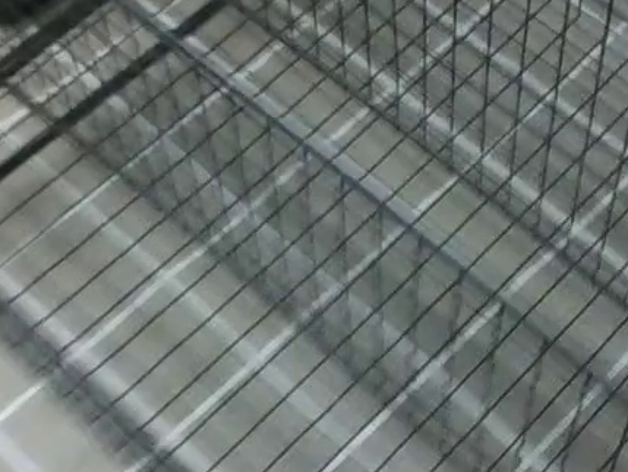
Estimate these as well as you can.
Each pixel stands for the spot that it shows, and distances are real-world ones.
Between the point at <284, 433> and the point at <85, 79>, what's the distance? The distance of the point at <284, 433> from the point at <85, 79> is about 0.182 m.
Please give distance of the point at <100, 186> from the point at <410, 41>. The straight-line distance between the point at <100, 186> and the point at <410, 41> is 0.137 m.
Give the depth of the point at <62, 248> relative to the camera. The camera sees the point at <62, 248> at a depth of 0.518 m.
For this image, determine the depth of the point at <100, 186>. Measured from the camera, the point at <100, 186> is 0.528 m away.
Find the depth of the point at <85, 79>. In this image, the depth of the point at <85, 79> is roughly 0.562 m.
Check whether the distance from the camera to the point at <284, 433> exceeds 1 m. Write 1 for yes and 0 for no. 0
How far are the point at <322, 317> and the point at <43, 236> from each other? The real-world distance between the point at <322, 317> and the point at <43, 236> is approximately 0.114 m.
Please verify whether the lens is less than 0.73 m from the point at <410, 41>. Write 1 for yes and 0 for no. 1
